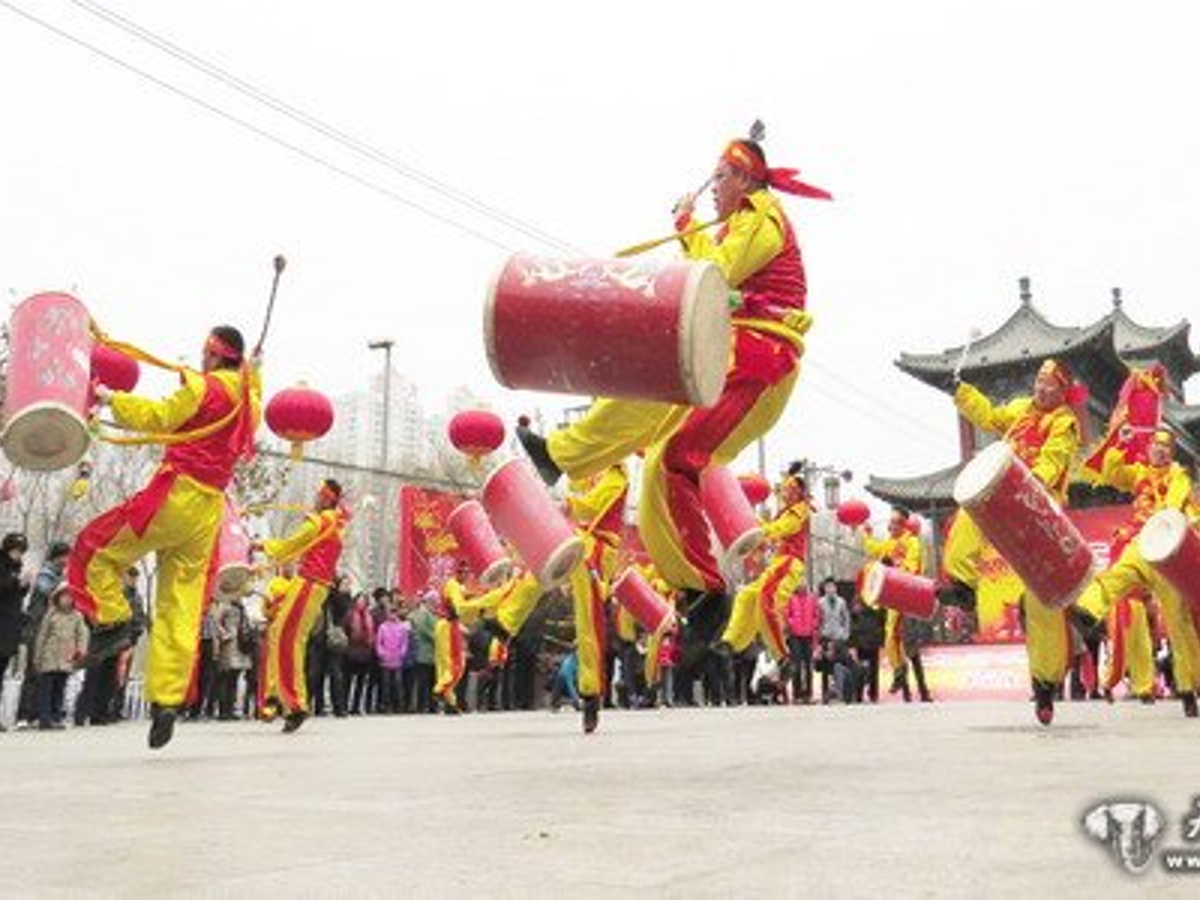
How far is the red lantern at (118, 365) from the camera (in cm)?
593.9
